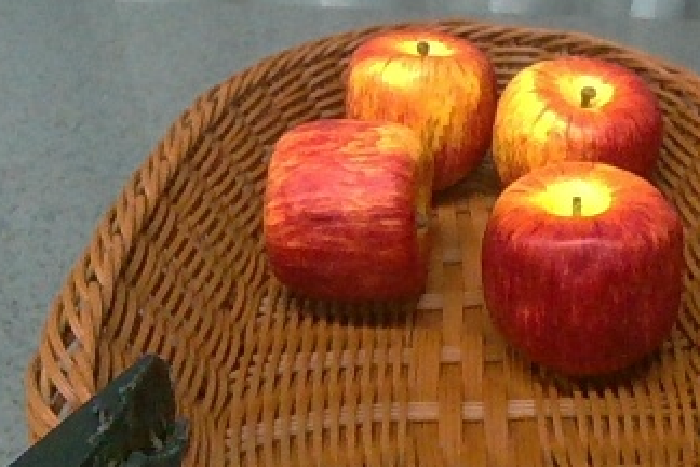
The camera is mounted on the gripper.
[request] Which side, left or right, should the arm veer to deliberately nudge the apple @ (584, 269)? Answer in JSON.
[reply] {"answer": "right"}
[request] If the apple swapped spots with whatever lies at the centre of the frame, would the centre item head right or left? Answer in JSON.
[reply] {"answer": "right"}
